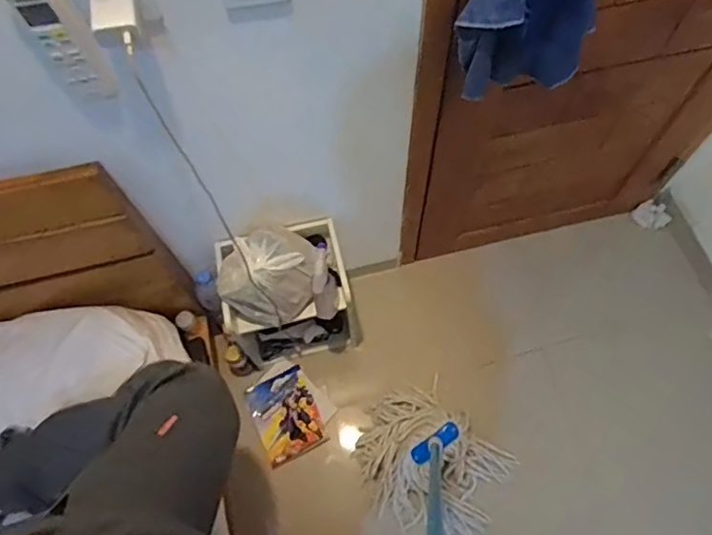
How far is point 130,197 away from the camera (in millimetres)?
964

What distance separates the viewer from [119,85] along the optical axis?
71.3 cm

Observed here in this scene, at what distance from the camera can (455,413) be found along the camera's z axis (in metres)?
1.390

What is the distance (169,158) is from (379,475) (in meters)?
0.910

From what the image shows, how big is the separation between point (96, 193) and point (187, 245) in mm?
239

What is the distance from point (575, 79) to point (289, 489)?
3.791ft

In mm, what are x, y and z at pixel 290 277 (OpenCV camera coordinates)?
(-132, 20, 1137)

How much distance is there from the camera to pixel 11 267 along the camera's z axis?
1002mm

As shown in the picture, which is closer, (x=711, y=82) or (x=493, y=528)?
(x=711, y=82)

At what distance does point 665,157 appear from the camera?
1.319 meters

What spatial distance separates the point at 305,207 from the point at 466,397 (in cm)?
68.5

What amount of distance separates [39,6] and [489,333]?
1.238 metres

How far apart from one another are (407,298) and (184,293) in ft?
2.003

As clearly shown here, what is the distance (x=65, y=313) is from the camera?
3.674 ft

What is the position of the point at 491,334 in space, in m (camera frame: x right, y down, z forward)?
(0.381, 0.187, 1.486)

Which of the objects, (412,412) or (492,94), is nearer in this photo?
(492,94)

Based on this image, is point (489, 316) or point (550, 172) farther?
point (489, 316)

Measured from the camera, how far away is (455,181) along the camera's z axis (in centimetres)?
122.5

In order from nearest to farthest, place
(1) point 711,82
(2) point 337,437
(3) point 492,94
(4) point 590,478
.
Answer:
1. (3) point 492,94
2. (1) point 711,82
3. (4) point 590,478
4. (2) point 337,437

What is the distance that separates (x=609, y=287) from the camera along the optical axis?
1381 millimetres

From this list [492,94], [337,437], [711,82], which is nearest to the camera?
[492,94]

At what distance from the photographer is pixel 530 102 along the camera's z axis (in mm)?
993

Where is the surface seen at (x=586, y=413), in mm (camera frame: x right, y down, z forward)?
(584, 368, 1337)
